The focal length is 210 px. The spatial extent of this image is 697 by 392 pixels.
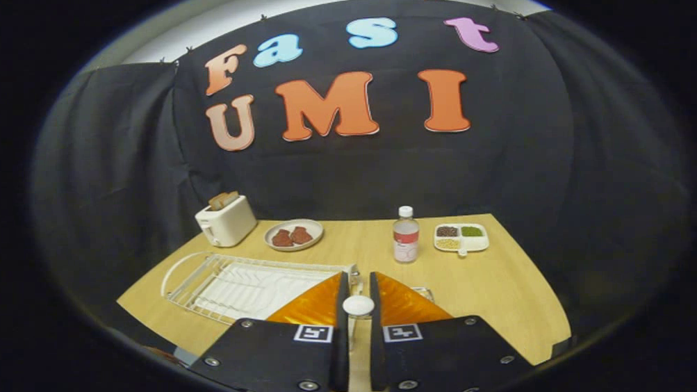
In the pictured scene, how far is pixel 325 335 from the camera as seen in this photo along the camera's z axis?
0.067m

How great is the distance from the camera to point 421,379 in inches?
1.65

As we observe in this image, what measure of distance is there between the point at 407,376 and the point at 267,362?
4.7 centimetres

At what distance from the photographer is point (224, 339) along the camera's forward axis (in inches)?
2.26

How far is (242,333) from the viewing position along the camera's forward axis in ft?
0.207

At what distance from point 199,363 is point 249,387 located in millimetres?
24

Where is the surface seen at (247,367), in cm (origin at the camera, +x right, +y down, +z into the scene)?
(-3.5, 5.6, 4.5)

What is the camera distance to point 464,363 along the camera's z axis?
0.045 m

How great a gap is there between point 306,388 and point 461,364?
2.03 inches

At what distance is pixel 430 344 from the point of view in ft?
0.189

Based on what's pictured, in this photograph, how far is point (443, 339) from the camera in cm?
5.9

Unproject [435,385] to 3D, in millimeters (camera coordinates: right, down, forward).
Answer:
(26, 56, 38)

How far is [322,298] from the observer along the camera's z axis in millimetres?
102

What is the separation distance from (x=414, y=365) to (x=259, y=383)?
51mm

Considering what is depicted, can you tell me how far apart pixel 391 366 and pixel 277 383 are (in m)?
0.038

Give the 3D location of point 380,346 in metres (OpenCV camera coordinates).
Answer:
(0.012, 0.056, 0.063)

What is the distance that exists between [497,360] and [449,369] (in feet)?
0.064

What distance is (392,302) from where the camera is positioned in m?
0.095
